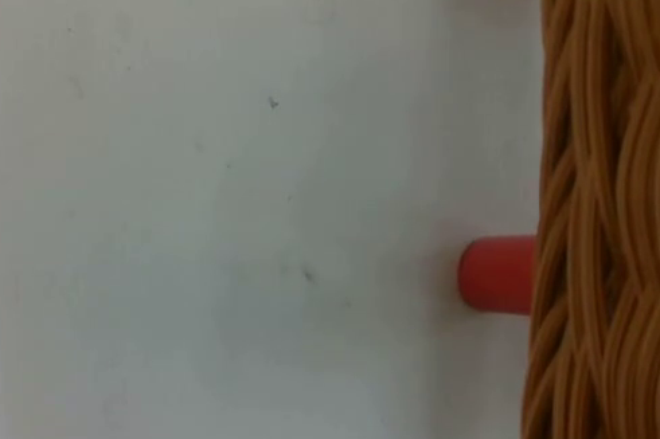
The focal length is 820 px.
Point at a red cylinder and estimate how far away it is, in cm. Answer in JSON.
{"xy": [498, 265], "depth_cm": 29.1}
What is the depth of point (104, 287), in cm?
25.1
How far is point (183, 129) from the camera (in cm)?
26.1
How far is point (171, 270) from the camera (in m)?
0.260
